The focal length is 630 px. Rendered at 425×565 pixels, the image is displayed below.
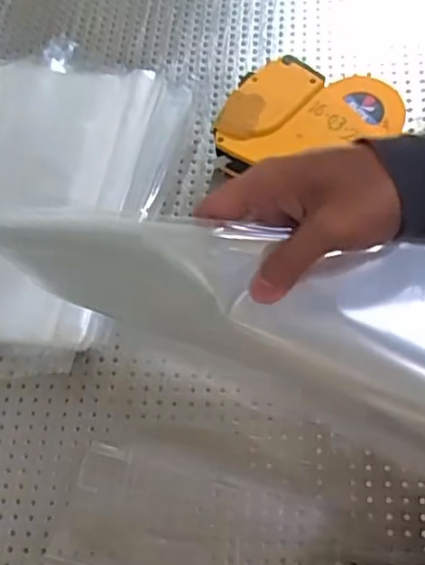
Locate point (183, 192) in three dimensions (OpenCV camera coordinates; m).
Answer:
(-0.028, -0.090, 0.655)

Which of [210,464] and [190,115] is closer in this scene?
[210,464]

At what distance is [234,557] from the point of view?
1.621ft

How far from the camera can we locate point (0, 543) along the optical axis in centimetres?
52.7

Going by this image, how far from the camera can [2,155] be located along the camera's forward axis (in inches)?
25.21

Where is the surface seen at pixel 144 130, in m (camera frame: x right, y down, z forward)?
(-0.068, -0.155, 0.671)

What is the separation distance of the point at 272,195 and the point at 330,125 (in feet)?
1.017

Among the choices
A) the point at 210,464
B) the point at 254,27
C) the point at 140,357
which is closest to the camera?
the point at 210,464

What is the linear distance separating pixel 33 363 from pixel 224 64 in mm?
394

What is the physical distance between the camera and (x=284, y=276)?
0.341 metres

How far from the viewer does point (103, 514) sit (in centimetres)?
51.9

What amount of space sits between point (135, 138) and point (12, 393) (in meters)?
0.282

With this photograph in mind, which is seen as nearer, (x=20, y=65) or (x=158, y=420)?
(x=158, y=420)

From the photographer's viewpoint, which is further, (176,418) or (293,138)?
(293,138)

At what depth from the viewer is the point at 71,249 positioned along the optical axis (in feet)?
1.265

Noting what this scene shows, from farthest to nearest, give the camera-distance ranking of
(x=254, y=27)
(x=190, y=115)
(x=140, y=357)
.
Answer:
(x=254, y=27) → (x=190, y=115) → (x=140, y=357)

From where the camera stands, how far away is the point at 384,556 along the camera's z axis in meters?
0.480

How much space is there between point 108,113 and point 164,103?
0.061 metres

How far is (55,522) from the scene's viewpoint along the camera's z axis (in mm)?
527

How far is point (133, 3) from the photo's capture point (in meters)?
0.793

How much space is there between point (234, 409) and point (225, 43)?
0.432 metres

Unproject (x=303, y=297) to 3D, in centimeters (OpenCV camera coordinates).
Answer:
(5.4, 1.0, 37.0)

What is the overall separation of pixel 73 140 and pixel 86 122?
0.024 meters
